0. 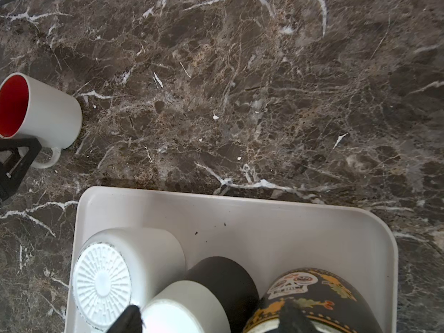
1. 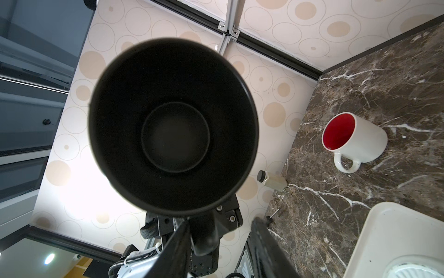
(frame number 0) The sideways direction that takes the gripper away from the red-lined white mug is right.
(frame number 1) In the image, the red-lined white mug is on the right.
